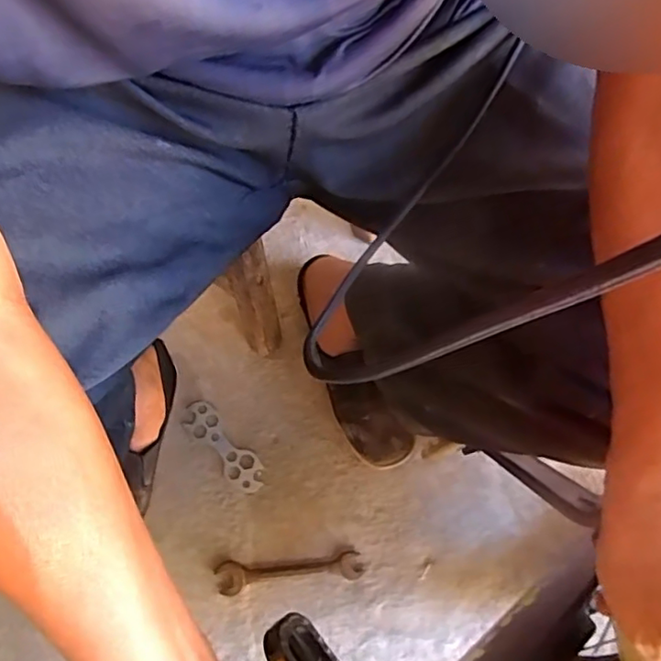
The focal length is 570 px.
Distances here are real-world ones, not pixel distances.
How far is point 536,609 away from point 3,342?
17.91 inches

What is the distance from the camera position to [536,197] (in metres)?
0.375

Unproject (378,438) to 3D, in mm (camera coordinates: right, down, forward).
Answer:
(48, 123, 657)

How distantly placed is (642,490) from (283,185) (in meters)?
0.289

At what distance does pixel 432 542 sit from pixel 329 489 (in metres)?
0.125

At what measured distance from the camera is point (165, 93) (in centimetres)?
33.9

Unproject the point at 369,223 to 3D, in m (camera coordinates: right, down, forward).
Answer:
(0.026, -0.083, 0.464)

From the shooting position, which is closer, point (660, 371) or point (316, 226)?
point (660, 371)

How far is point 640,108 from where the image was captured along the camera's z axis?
0.898ft

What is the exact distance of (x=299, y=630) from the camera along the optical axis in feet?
1.670

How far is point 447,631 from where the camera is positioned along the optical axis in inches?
24.75

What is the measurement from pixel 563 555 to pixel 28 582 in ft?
1.971

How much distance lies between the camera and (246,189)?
419mm

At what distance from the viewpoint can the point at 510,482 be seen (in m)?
0.695

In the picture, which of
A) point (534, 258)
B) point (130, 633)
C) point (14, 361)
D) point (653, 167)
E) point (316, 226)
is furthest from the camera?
point (316, 226)

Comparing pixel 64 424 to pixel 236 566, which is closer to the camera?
pixel 64 424

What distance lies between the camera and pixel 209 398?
691mm

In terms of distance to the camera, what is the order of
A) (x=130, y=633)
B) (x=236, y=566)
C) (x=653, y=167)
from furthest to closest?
(x=236, y=566) > (x=653, y=167) > (x=130, y=633)

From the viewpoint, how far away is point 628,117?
0.915 feet

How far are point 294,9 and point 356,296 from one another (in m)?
0.343

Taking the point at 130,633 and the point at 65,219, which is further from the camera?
the point at 65,219

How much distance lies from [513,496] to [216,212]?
0.487 meters

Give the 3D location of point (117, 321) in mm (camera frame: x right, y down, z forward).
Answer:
(-131, -5, 334)
